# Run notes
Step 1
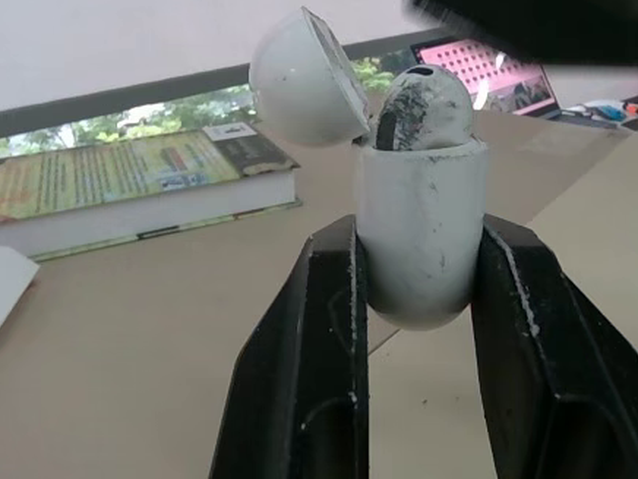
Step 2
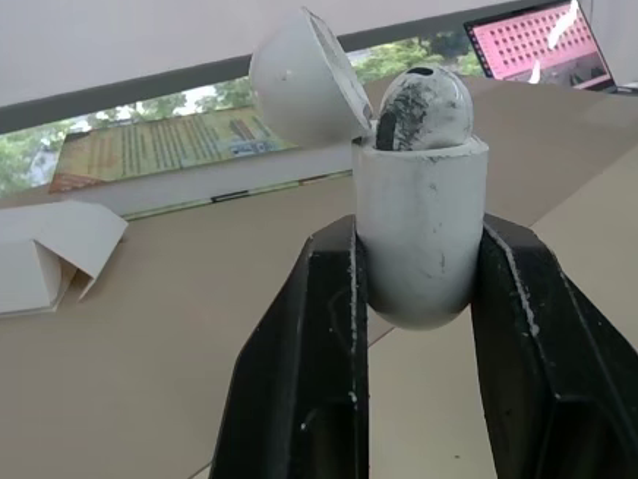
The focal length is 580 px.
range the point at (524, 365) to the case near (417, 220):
0.9 inches
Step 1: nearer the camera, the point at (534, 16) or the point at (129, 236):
the point at (534, 16)
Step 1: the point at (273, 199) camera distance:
15.5 inches
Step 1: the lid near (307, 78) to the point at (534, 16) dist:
1.5 inches
